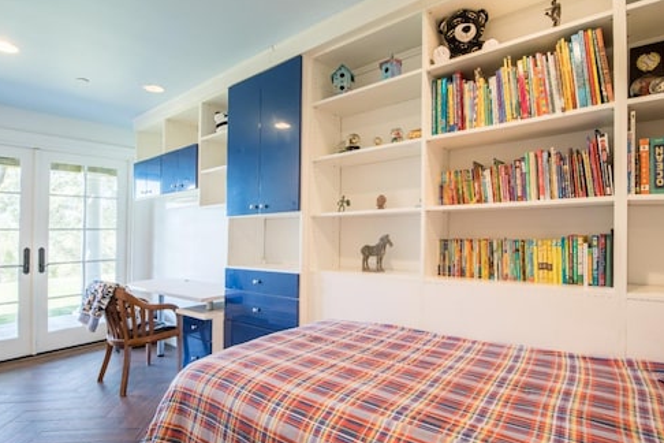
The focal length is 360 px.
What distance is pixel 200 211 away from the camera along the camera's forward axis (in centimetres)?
386

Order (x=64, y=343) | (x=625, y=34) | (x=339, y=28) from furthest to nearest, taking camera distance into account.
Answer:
(x=64, y=343)
(x=339, y=28)
(x=625, y=34)

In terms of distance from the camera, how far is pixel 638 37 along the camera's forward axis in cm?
157

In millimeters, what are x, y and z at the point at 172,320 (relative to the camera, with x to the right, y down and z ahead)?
(-1736, 1094, 3968)

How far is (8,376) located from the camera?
3.21 metres

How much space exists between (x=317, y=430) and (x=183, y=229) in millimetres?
3622

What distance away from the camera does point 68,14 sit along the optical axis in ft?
7.22

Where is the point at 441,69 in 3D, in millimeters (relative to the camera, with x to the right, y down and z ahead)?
(573, -783, 1889)

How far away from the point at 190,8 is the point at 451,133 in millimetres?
1629

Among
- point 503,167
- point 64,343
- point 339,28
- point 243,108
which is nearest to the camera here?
point 503,167

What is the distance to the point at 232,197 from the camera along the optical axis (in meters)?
2.84

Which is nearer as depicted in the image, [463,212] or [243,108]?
[463,212]

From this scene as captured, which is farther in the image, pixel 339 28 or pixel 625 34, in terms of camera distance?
pixel 339 28

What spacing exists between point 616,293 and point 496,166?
75 cm

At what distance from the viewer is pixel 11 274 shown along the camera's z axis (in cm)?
374

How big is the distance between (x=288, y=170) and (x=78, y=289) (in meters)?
3.27

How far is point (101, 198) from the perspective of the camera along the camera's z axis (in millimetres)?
4362

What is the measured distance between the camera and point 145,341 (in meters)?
2.93

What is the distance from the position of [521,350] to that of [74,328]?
458 cm

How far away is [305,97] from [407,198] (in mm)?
949

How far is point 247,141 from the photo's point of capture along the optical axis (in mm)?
2753

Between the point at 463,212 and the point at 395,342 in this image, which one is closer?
the point at 395,342

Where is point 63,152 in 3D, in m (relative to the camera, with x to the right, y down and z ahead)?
(-2.92, -0.74, 4.08)
